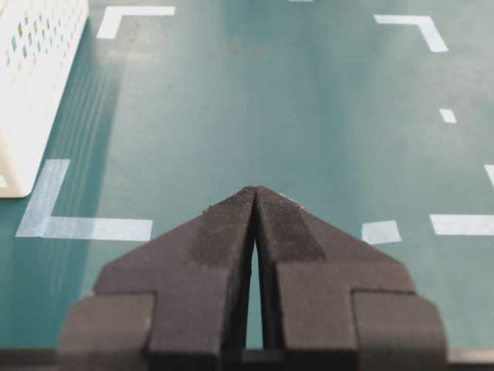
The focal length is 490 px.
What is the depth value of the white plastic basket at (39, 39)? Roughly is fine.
~14 inches
